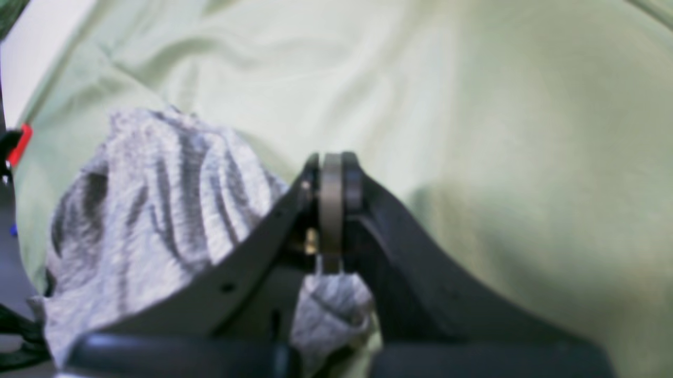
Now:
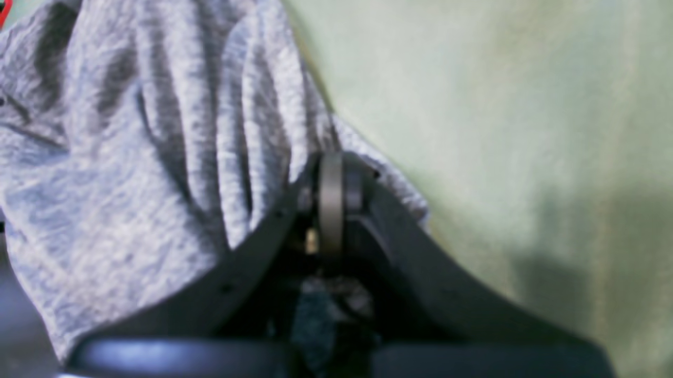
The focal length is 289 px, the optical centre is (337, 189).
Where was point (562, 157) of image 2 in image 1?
[420, 193]
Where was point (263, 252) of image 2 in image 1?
on the gripper
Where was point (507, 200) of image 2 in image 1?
hidden
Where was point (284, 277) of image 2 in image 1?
on the gripper
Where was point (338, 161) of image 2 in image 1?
on the gripper
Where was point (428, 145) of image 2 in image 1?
hidden
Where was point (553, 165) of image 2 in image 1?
[416, 198]
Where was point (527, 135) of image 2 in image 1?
[399, 183]
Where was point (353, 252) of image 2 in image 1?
on the gripper
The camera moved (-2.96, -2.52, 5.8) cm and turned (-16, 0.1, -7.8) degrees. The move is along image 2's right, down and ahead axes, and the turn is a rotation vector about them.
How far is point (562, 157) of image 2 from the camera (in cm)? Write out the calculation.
Match in image 1: (420, 193)
Lens distortion: small
Corrected for the turn = (420, 193) rotated by (16, -0.1, 7.8) degrees = (426, 123)
Parallax in x = 426 - 562 = -136 px
Pixels from centre = 426 - 337 = 89 px
Depth = (focal length * move right - pixels from centre * move ahead) / parallax = (289 * (-2.96) - 89 * 5.8) / (-136) = (-855.44 - 516.2) / (-136) = -1371.64 / (-136) = 10.1 cm
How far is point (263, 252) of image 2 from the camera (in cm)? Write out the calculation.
Match in image 1: it moves with the camera, so can't triangulate
Depth: about 6.8 cm
